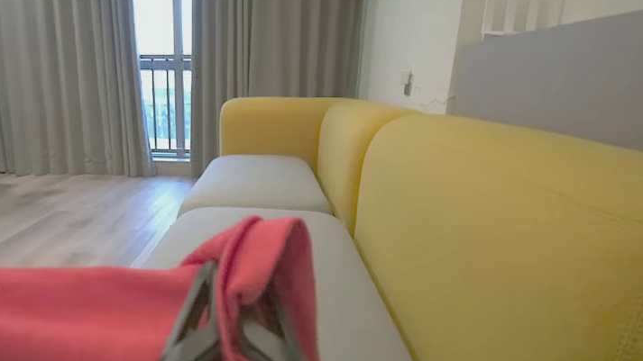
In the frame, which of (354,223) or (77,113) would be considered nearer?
(354,223)

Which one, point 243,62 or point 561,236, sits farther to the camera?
point 243,62

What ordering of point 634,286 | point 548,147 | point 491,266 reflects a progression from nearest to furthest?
point 634,286, point 491,266, point 548,147

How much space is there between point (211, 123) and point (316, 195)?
200.6 cm

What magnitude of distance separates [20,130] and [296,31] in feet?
7.648

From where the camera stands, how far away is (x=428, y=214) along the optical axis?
85.0 cm

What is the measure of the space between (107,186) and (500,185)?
9.878 ft

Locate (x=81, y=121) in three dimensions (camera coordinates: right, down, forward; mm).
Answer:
(-1922, -503, 3380)

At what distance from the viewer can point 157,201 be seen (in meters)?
2.765

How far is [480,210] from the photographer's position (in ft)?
2.230

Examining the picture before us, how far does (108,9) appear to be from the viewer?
3257mm

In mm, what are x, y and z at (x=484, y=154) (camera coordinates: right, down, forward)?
(251, -37, 778)

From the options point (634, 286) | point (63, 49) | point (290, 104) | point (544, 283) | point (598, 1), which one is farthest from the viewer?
point (63, 49)

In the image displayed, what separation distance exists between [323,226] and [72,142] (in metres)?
2.927

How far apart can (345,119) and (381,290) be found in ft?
3.216

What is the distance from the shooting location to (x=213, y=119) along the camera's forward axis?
347.2cm

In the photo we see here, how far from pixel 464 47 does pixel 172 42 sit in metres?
2.553

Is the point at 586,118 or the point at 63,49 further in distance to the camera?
the point at 63,49

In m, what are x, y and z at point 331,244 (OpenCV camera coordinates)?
(0.025, 0.168, 1.177)

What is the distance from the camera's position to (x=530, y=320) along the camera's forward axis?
1.661 ft

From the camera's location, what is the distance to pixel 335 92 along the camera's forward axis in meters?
3.539

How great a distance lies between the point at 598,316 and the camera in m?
0.436

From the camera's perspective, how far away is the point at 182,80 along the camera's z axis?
11.666 feet
